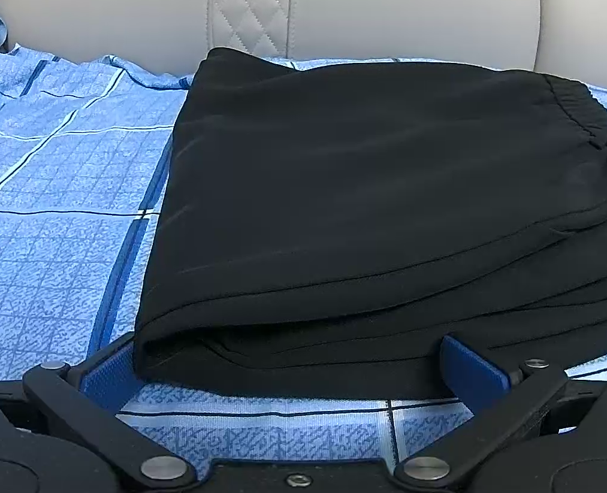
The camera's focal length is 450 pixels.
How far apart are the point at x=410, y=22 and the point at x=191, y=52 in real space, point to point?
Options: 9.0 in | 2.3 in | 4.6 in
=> 9.0 in
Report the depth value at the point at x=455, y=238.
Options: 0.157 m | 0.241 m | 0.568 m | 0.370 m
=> 0.157 m
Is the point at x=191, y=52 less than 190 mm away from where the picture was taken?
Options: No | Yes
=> No
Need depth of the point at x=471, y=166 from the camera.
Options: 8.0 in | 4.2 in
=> 8.0 in
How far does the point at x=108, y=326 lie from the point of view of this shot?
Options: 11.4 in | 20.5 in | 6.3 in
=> 6.3 in
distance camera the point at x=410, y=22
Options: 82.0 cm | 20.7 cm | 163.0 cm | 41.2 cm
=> 41.2 cm
